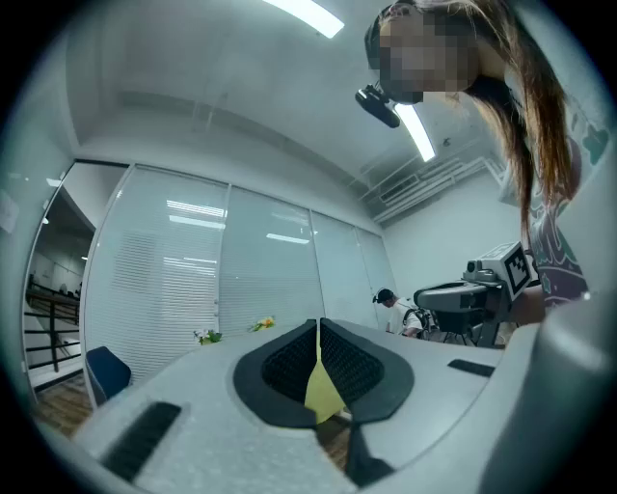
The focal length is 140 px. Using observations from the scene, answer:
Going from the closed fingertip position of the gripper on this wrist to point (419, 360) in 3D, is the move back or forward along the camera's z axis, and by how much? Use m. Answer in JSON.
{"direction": "back", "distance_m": 0.062}

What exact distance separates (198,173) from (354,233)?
8.013 feet

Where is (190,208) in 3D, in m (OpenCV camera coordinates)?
(-1.110, -0.342, 1.072)

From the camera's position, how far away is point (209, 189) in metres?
1.251

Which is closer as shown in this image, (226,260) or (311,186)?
(226,260)

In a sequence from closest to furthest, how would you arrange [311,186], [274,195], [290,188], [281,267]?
[281,267] < [274,195] < [290,188] < [311,186]

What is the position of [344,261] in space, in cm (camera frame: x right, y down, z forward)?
(46.9, 22.7, 210.2)

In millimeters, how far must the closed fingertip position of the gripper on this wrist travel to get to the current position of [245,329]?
1237

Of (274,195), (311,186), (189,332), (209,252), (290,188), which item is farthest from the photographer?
(311,186)

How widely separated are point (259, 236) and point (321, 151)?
1820 mm

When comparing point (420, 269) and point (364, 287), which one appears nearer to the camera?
point (364, 287)

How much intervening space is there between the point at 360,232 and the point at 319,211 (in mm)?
1027

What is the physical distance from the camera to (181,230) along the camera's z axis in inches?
38.50

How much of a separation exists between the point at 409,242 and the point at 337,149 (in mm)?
2381

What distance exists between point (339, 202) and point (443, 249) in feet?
7.326

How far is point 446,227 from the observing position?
224.4 centimetres

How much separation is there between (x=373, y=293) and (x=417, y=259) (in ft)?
4.310

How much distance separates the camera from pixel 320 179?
2.543 metres

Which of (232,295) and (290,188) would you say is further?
(290,188)

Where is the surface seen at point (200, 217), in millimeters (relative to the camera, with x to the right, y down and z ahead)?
(-1018, -262, 1112)

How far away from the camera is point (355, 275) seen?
7.007ft

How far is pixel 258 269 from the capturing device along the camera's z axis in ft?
4.249

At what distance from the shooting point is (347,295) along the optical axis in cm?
187.4

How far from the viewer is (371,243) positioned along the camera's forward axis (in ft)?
9.401

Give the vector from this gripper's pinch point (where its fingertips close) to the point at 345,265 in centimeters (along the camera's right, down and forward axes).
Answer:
(47.3, 22.9, 197.8)

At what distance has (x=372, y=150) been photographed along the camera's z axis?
2223 millimetres

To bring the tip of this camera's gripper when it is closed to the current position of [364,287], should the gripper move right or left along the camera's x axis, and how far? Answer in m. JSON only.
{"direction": "right", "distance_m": 0.816}
